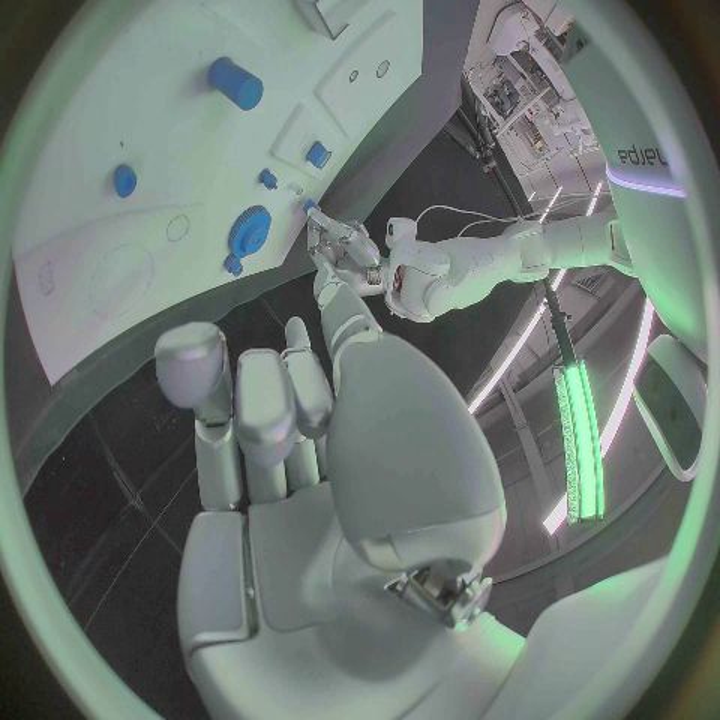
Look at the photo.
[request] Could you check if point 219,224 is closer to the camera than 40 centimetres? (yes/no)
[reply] Yes
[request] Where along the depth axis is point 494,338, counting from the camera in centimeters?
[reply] Approximately 114.6 centimetres.
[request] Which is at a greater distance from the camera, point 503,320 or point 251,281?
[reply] Point 503,320 is the more distant one.
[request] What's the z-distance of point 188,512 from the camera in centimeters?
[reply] The camera is 45.7 centimetres from point 188,512.
